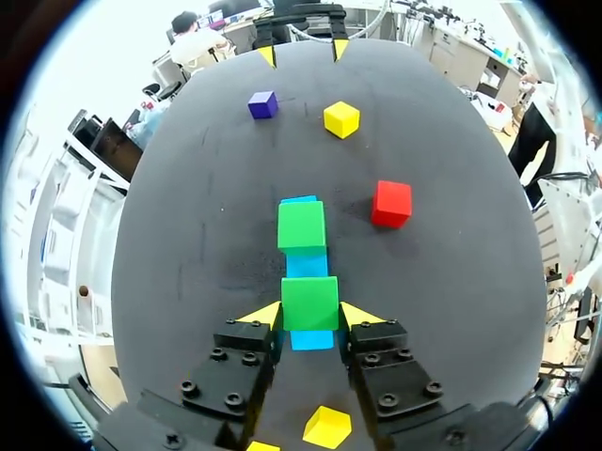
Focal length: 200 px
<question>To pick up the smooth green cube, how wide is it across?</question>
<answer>3.2 cm</answer>
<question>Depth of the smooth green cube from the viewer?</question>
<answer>10.2 cm</answer>
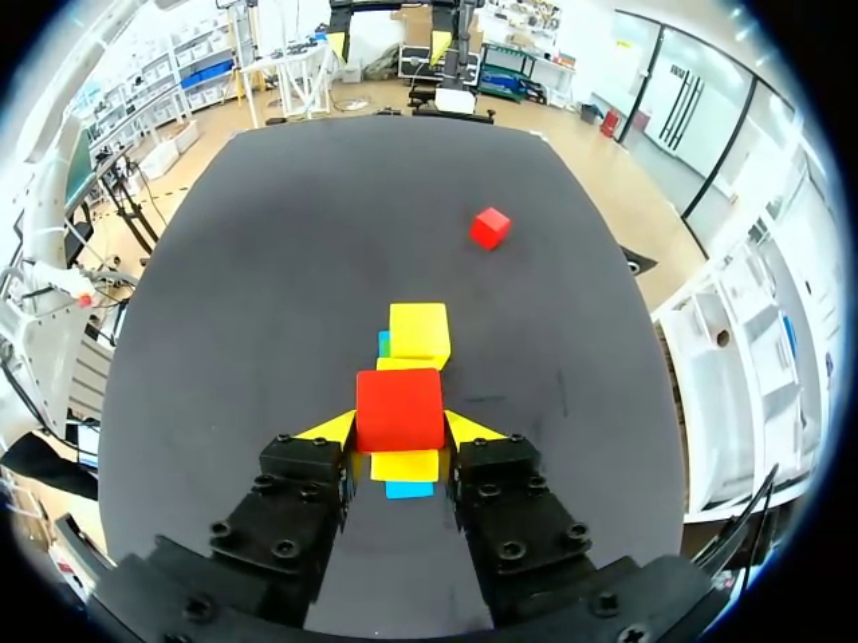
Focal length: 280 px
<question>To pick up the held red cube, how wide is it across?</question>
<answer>3.3 cm</answer>
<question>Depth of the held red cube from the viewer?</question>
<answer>10.2 cm</answer>
